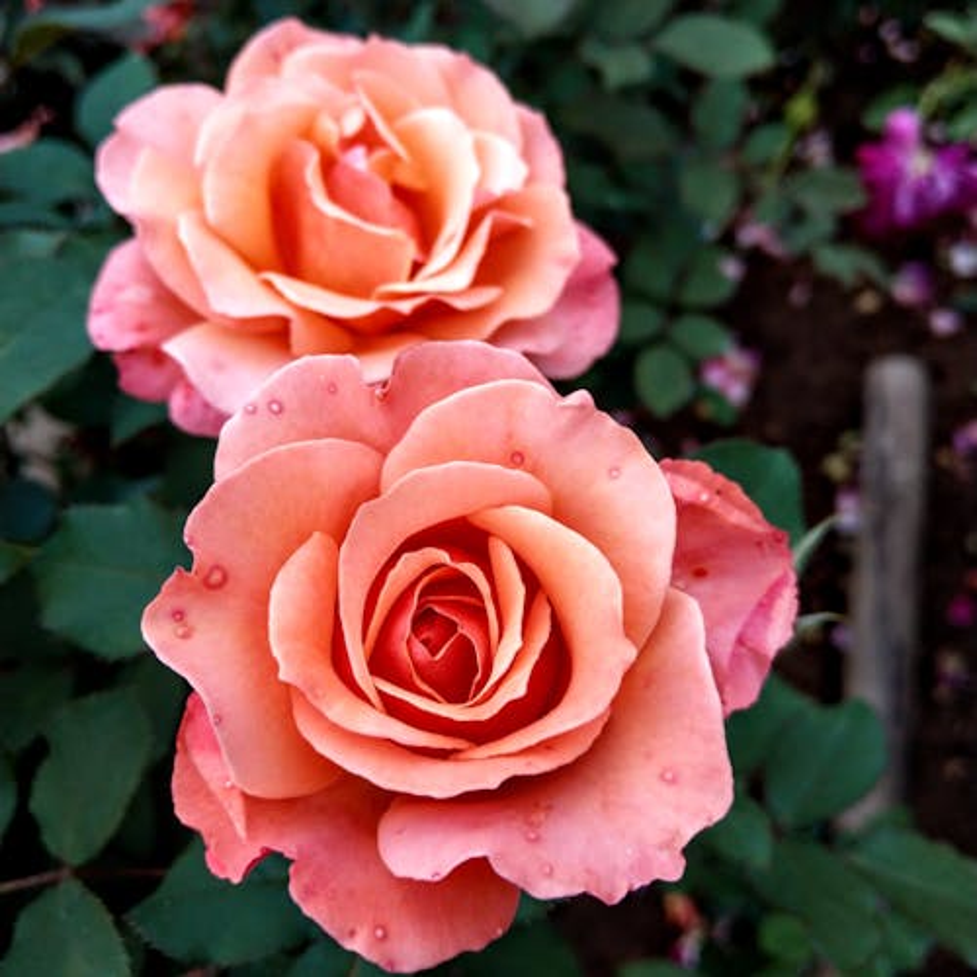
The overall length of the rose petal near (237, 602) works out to 5.3 cm.
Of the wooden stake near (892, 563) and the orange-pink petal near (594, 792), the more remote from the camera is the wooden stake.
